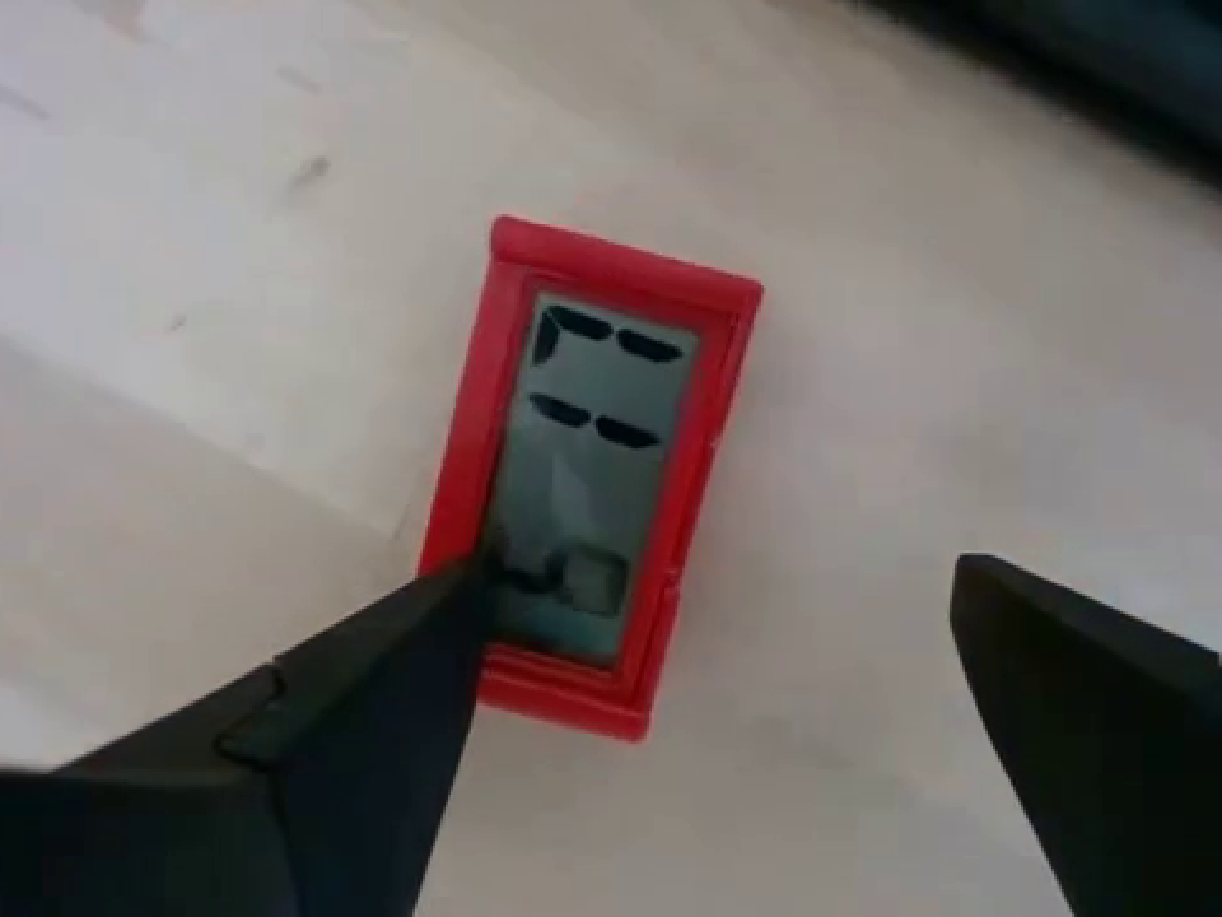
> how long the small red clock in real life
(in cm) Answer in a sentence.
In real life, the small red clock is about 5.9 centimetres long.
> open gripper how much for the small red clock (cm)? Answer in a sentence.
The width of the small red clock is 3.3 centimetres.
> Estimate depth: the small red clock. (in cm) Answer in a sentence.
From the viewpoint of this photo, the small red clock is 10.3 centimetres away.
